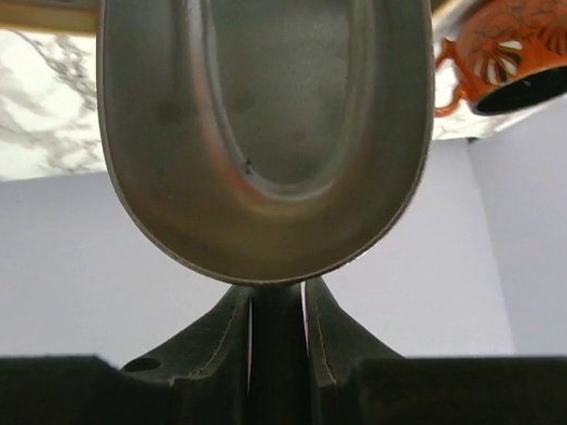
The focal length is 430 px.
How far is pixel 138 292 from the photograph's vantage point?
0.485 meters

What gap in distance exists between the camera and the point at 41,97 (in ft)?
0.938

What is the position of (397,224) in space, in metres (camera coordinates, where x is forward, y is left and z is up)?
(0.597, -0.163, -0.018)

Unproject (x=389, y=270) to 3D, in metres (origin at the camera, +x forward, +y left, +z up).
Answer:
(0.578, -0.146, -0.080)

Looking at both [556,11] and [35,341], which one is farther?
[35,341]

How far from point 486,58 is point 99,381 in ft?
0.893

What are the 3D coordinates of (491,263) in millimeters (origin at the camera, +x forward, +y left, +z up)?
(625, -315, -77)

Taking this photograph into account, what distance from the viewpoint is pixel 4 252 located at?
45.6cm

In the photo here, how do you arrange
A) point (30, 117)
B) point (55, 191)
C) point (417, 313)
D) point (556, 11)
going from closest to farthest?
point (556, 11) < point (30, 117) < point (55, 191) < point (417, 313)

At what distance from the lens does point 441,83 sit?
1.244 feet

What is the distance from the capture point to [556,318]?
1.731 feet

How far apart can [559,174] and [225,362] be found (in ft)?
1.852

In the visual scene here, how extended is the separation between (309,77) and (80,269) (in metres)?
0.424

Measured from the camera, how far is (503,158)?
592mm

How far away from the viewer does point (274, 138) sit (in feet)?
0.443

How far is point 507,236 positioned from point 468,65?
0.416 m

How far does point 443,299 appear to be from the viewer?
591 millimetres

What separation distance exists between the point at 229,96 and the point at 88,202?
0.408 metres

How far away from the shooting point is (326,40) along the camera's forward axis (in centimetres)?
13.0

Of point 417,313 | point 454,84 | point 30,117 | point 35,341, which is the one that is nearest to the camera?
point 30,117

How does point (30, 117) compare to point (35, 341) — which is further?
point (35, 341)

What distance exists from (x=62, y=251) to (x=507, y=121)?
0.562 m

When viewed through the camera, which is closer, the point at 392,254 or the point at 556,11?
the point at 556,11
